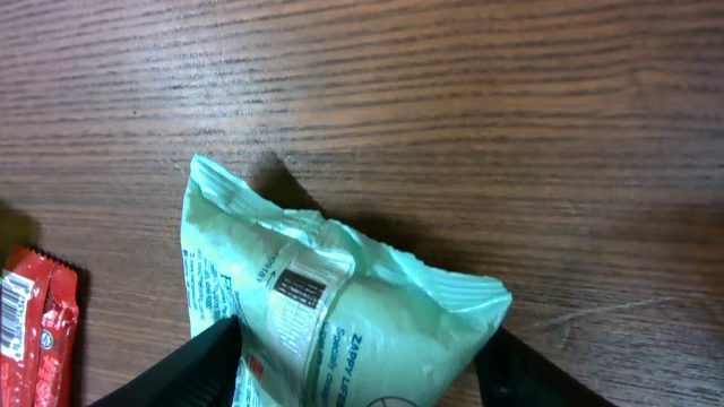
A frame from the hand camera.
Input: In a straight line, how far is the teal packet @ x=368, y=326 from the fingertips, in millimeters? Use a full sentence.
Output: Right now, the teal packet @ x=368, y=326 is 23 millimeters from the gripper tips.
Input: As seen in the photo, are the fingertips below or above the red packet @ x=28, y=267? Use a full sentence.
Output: The fingertips appear below the red packet @ x=28, y=267 in the photo.
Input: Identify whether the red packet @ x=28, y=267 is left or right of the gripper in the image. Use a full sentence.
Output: From the hand's current position, the red packet @ x=28, y=267 is to the left.
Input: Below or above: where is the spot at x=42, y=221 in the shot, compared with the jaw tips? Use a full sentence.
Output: The spot at x=42, y=221 appears above the jaw tips in the shot.
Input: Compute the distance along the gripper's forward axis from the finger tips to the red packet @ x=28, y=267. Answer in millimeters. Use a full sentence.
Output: Along where the gripper points, the separation between its tips and the red packet @ x=28, y=267 is 41 millimeters.
